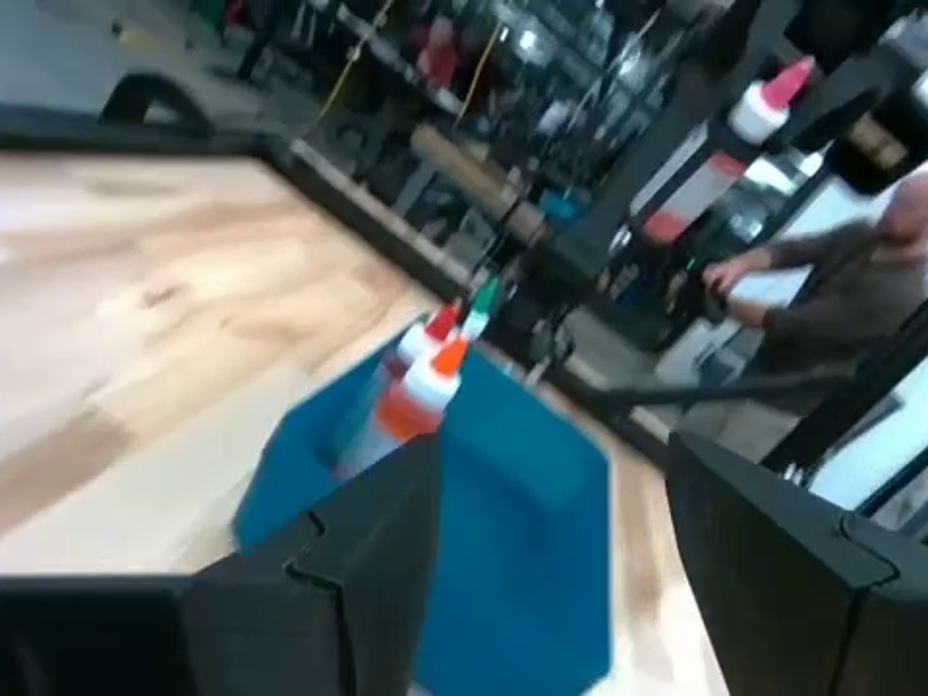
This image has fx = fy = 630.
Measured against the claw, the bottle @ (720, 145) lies right.
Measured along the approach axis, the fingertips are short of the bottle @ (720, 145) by 0.250m.
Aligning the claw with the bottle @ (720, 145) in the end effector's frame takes 0.103m right and 0.046m up.
